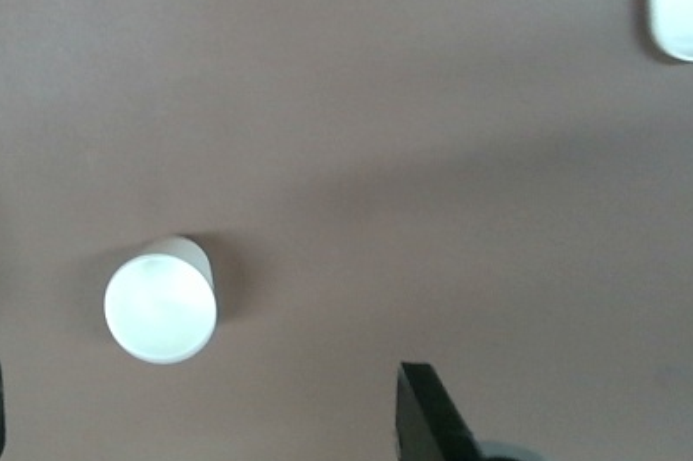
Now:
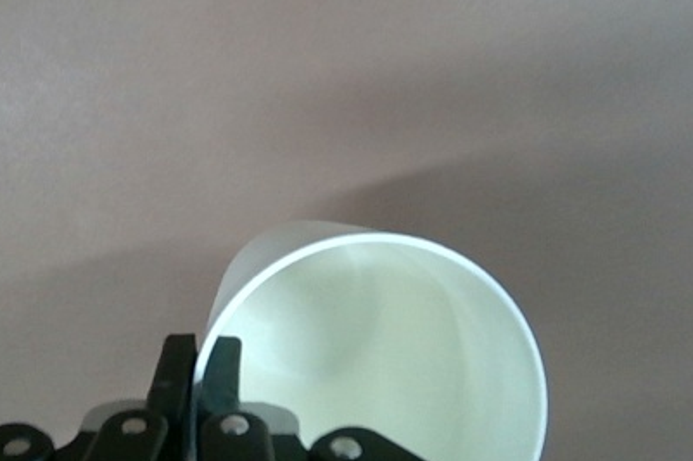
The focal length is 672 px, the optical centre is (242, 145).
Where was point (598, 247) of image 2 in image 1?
[394, 193]
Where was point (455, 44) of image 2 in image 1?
[315, 67]
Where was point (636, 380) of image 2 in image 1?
[412, 273]
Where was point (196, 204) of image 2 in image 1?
[156, 152]
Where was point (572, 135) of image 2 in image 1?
[382, 126]
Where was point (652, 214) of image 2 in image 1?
[427, 176]
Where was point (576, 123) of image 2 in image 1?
[385, 119]
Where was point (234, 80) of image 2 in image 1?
[182, 80]
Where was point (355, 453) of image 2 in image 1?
on the gripper
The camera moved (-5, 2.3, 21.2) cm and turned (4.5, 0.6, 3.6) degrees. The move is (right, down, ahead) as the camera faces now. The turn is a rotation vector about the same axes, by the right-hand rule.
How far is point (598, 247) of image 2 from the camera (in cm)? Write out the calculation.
In image 1: (394, 193)
Lens distortion: small
With the camera's turn undone = (394, 193) rotated by (-4.5, -0.6, -3.6) degrees = (392, 237)
Disparity in x = 392 - 598 = -206 px
Pixels from centre = 392 - 242 = 150 px
Depth = (focal length * move right - pixels from centre * move ahead) / disparity = (672 * (-5) - 150 * 21.2) / (-206) = (-3360 - 3180) / (-206) = -6540 / (-206) = 31.7 cm
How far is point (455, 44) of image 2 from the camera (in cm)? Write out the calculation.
In image 1: (315, 67)
Lens distortion: small
With the camera's turn undone = (315, 67) rotated by (-4.5, -0.6, -3.6) degrees = (304, 116)
Disparity in x = 304 - 455 = -151 px
Pixels from centre = 304 - 242 = 62 px
Depth = (focal length * move right - pixels from centre * move ahead) / disparity = (672 * (-5) - 62 * 21.2) / (-151) = (-3360 - 1314.4) / (-151) = -4674.4 / (-151) = 31.0 cm
